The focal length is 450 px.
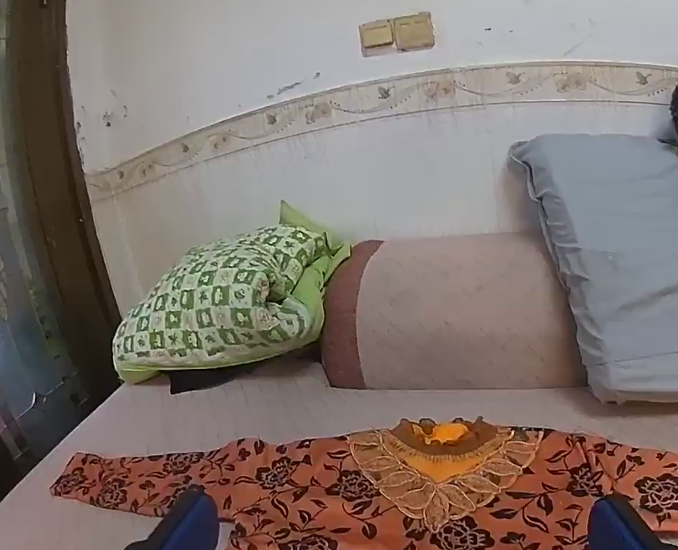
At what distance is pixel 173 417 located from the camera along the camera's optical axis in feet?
2.672

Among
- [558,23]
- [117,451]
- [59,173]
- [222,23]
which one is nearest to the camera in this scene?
[117,451]

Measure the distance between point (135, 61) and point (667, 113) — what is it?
148.9 centimetres

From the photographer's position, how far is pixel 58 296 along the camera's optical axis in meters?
1.207

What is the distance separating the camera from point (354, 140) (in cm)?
106.8

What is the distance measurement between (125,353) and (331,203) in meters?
0.614

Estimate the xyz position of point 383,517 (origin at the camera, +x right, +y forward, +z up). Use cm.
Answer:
(4.8, 47.1, -28.6)

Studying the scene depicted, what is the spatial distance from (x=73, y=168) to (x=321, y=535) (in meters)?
1.356

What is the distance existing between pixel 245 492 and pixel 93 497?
11.53 inches

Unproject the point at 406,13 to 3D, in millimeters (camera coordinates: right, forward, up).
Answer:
(134, 935, 641)

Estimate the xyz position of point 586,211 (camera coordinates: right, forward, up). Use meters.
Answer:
(0.412, 0.672, 0.124)

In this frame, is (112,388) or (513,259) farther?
(112,388)

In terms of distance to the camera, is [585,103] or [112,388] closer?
[585,103]

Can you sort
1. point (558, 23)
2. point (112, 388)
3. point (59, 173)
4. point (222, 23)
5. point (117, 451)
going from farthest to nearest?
point (112, 388) → point (59, 173) → point (222, 23) → point (558, 23) → point (117, 451)

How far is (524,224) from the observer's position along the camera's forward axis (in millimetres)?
971

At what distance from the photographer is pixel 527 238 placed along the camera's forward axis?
2.864ft

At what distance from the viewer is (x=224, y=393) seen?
34.18 inches

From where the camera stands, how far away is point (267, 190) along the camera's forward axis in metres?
1.188

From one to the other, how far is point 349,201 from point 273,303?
1.289 ft

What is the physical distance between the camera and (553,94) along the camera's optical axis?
0.867m

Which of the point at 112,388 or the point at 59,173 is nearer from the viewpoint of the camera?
the point at 59,173

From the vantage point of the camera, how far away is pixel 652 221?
0.628 metres

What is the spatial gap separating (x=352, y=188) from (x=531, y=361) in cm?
61.1
